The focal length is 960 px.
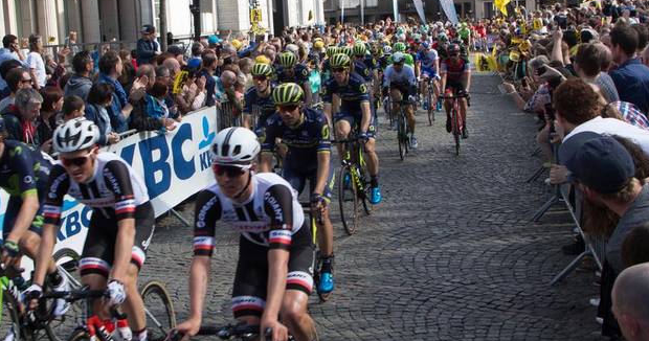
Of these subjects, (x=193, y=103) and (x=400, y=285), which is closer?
(x=400, y=285)

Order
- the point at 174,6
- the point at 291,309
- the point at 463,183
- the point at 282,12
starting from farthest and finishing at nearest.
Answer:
the point at 282,12, the point at 174,6, the point at 463,183, the point at 291,309

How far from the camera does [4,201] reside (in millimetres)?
8875

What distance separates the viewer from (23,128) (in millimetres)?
9814

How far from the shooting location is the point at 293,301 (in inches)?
208

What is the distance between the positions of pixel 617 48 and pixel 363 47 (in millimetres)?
7347

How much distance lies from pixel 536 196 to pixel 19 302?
25.0 feet

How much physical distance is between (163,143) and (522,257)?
4930 millimetres

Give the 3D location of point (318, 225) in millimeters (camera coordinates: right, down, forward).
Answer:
(-55, 494, 8665)

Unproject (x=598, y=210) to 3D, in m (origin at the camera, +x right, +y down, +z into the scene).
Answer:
(1.41, 0.21, 5.06)

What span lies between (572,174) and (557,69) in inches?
227

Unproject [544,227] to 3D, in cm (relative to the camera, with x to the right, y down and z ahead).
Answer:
(243, 63, 1081)

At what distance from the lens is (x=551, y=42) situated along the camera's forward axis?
53.5 feet

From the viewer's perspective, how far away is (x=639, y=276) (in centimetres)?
313

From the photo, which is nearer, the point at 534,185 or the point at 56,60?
the point at 534,185

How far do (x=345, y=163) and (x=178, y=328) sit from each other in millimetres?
6851

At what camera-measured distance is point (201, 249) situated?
5.39 meters

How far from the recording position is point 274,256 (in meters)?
5.11

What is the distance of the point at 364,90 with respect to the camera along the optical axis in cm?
1246

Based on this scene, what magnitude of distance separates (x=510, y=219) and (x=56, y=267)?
5.98 meters

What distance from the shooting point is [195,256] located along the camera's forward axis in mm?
5379

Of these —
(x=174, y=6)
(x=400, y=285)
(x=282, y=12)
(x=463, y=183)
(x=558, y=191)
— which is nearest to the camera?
(x=400, y=285)

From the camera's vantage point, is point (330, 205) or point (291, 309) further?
point (330, 205)
